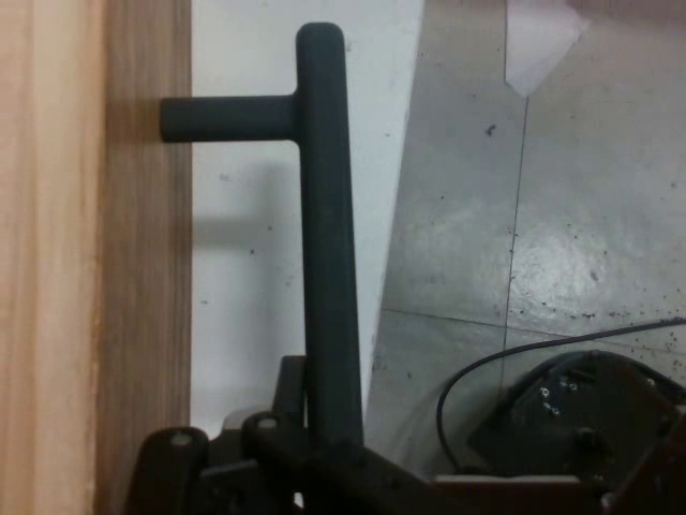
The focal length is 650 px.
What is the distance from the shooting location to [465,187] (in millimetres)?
852

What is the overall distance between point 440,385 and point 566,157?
0.346 meters

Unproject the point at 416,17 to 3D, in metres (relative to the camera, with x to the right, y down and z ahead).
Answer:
(0.031, -0.101, 0.277)

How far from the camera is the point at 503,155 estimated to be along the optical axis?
2.827 feet

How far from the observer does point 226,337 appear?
251 mm

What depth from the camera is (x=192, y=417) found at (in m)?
0.244

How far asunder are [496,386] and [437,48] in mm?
457

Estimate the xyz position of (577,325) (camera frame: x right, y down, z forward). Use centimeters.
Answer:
(29.6, 8.7, 82.6)

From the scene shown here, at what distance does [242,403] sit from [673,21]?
915 mm

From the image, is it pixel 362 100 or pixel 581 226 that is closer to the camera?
pixel 362 100

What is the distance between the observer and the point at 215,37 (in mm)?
278

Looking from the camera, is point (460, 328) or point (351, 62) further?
point (460, 328)

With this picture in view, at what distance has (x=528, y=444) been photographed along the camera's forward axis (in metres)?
0.673

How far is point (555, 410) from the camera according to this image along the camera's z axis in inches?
26.54

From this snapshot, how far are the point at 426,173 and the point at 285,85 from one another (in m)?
0.598

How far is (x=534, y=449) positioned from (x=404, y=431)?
0.172 metres

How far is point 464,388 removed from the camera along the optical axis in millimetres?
806

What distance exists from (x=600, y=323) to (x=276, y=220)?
67.6 centimetres

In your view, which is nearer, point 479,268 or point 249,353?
point 249,353

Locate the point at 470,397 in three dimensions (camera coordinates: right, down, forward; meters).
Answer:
(0.156, 0.174, 0.804)

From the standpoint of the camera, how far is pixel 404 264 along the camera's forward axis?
83.2cm
